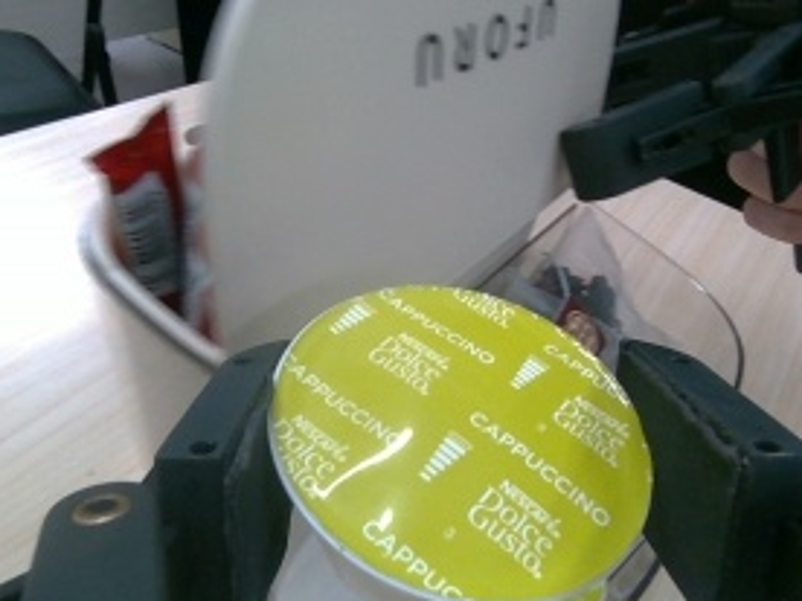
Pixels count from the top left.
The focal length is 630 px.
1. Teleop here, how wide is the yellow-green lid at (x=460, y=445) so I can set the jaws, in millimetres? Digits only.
49
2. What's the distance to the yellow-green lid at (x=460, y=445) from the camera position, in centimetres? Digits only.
8
